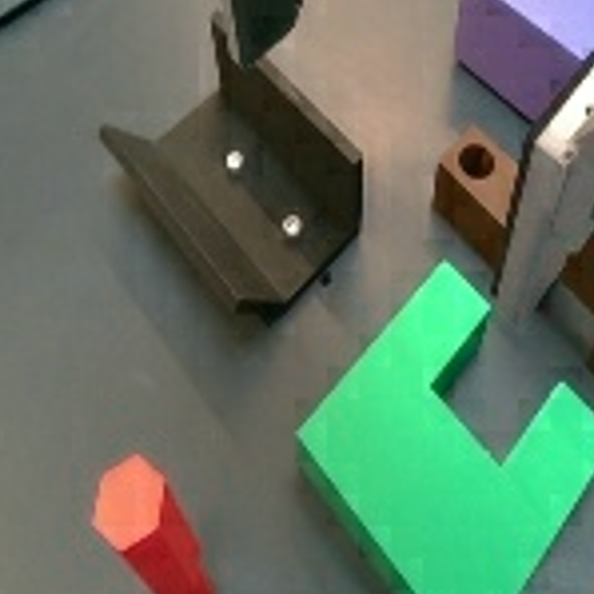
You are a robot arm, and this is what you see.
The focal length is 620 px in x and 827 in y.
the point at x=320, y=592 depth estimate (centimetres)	27.6
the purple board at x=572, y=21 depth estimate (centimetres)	33.5
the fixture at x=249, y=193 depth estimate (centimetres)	36.1
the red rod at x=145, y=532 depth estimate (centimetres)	19.0
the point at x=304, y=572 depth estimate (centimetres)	28.0
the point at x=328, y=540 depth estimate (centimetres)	28.5
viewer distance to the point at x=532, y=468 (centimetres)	26.0
